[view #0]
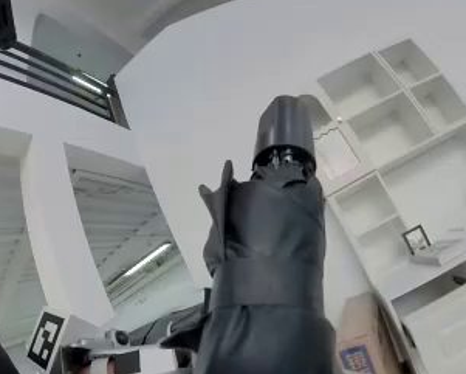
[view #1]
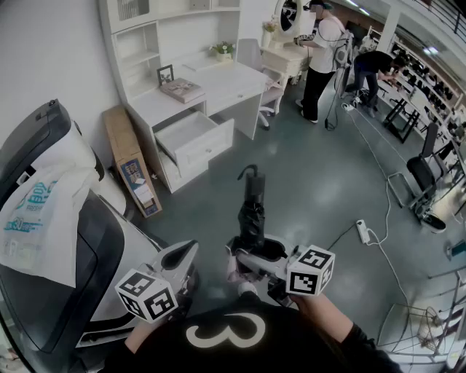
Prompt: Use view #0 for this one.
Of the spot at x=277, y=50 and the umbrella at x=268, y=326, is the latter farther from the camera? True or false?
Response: False.

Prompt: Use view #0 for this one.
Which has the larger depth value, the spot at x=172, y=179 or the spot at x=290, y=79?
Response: The spot at x=172, y=179.

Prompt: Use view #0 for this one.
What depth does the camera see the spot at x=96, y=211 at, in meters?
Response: Around 2.67 m.

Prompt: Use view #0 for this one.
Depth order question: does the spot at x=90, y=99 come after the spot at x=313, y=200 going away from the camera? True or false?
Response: True.

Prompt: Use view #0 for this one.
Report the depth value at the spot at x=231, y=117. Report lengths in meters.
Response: Around 1.86 m.

